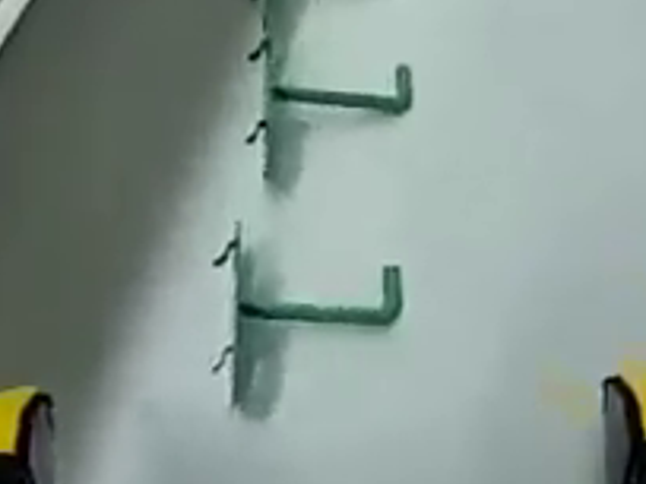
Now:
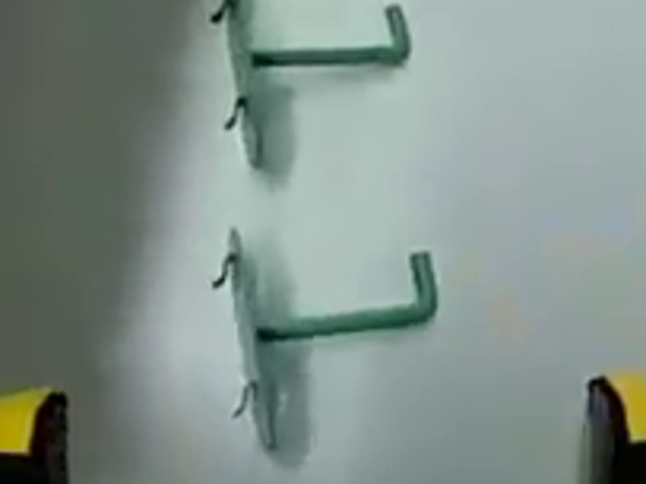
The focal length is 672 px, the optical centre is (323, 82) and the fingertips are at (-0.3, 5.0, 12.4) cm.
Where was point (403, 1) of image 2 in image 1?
[413, 62]
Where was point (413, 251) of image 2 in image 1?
[386, 263]
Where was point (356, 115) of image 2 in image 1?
[359, 148]
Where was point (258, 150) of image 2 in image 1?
[270, 166]
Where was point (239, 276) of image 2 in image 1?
[237, 260]
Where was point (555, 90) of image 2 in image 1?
[537, 146]
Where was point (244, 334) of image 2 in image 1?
[231, 306]
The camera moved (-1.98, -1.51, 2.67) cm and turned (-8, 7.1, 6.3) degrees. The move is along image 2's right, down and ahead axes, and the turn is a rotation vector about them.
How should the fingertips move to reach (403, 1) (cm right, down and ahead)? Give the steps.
Same point in image 1: (413, 62)
Lens distortion: small
With the camera's turn undone = (413, 62) rotated by (8, -7.1, -6.3) degrees = (322, -38)
Disparity in x = 322 - 403 = -81 px
Pixels from centre = 322 - 323 = -1 px
Depth = (focal length · move right - pixels from centre · move ahead) / disparity = (672 · (-1.98) - (-1) · 2.67) / (-81) = (-1330.56 - (-2.67)) / (-81) = -1327.89 / (-81) = 16.4 cm
Right of the camera = (x - centre x) · depth / focal length = (403 - 323) · 16.4 / 672 = 2.0 cm
Down from the camera = (y - centre y) · depth / focal length = (1 - 82) · 16.4 / 672 = -2.0 cm
From the fingertips = (right, down, depth) - fingertips = (2.0, -2.0, 16.4) - (-0.3, 5.0, 12.4) = (2.3, -7.0, 4.0) cm
Between the fingers? no
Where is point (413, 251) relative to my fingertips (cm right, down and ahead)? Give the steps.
Same point in image 1: (386, 263)
Lens distortion: small
With the camera's turn undone = (386, 263) rotated by (8, -7.1, -6.3) degrees = (316, 162)
Disparity in x = 316 - 413 = -97 px
Pixels from centre = 316 - 323 = -7 px
Depth = (focal length · move right - pixels from centre · move ahead) / disparity = (672 · (-1.98) - (-7) · 2.67) / (-97) = (-1330.56 - (-18.69)) / (-97) = -1311.87 / (-97) = 13.5 cm
Right of the camera = (x - centre x) · depth / focal length = (413 - 323) · 13.5 / 672 = 1.8 cm
Down from the camera = (y - centre y) · depth / focal length = (251 - 82) · 13.5 / 672 = 3.4 cm
From the fingertips = (right, down, depth) - fingertips = (1.8, 3.4, 13.5) - (-0.3, 5.0, 12.4) = (2.1, -1.6, 1.1) cm
Between the fingers? maybe
